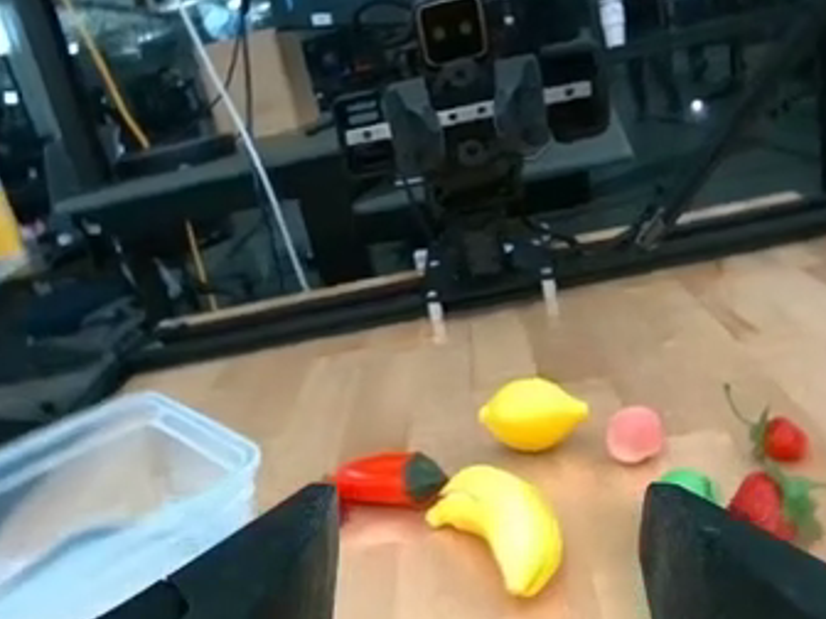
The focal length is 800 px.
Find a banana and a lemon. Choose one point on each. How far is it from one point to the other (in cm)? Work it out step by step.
Banana: at (490, 507), depth ≈ 38.5 cm
Lemon: at (532, 413), depth ≈ 46.0 cm
Gap in the image plane ≈ 5.2 cm
Depth gap = 46.0 − 38.5 = 7.5 cm
Total distance = √(gap in the image plane² + depth gap²) = √(5.2² + 7.5²) = 9.1 cm
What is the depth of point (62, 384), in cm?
332.1
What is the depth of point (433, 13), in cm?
53.7
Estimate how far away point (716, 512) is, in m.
0.094
